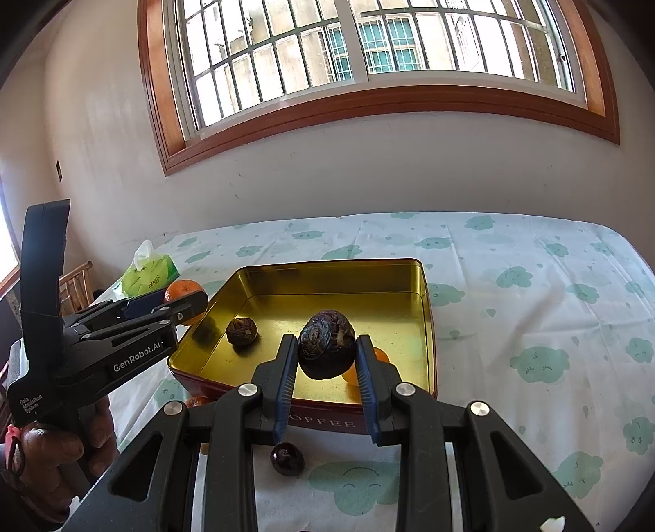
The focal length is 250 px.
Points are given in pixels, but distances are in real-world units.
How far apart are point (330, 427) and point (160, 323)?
0.145 m

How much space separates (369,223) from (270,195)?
37.1 cm

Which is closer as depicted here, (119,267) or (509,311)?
(509,311)

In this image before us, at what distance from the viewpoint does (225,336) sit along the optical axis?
0.974ft

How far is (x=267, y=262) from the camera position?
0.450 m

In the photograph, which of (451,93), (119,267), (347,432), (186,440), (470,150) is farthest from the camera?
(119,267)

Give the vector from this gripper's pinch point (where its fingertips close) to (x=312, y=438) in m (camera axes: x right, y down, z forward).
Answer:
(-0.013, 0.093, 0.045)

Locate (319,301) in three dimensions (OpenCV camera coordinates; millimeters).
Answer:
(-9, 29, 322)

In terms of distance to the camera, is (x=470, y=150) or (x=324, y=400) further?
(x=470, y=150)

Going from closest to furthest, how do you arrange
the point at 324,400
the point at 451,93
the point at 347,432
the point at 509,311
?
the point at 347,432, the point at 324,400, the point at 509,311, the point at 451,93

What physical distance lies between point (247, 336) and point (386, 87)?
0.587 m

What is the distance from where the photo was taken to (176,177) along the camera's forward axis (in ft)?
2.613

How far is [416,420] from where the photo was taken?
0.062 meters

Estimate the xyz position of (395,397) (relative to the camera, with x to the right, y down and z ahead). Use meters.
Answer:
(0.023, 0.039, 0.075)

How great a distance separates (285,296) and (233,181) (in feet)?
1.875

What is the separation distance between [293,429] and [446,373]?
0.469ft

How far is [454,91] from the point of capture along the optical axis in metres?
0.400

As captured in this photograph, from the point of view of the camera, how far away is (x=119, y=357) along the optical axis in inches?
3.60

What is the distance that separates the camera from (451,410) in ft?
0.225

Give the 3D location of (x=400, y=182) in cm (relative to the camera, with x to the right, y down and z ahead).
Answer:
(18.8, -24.2, 58.3)

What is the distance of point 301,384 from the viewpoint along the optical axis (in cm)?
22.3

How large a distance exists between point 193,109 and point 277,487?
1.174 meters

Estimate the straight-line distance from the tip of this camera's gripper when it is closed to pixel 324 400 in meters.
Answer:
0.103

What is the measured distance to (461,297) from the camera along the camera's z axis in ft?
0.896

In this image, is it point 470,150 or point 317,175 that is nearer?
point 470,150

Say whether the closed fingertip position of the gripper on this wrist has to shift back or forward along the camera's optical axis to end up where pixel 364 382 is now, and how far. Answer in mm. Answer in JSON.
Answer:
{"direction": "back", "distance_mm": 38}

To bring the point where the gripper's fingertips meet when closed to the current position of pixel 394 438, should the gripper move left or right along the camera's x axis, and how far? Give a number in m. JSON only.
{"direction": "right", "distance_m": 0.020}
